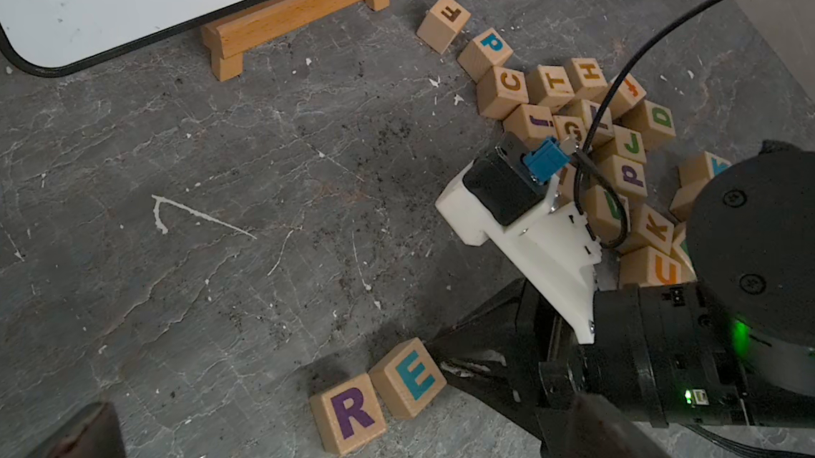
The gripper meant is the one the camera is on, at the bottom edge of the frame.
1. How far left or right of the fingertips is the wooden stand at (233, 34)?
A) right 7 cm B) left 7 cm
B) left 7 cm
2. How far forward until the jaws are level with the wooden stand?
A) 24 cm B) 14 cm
A) 24 cm
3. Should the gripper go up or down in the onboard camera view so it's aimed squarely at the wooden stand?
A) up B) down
A) up
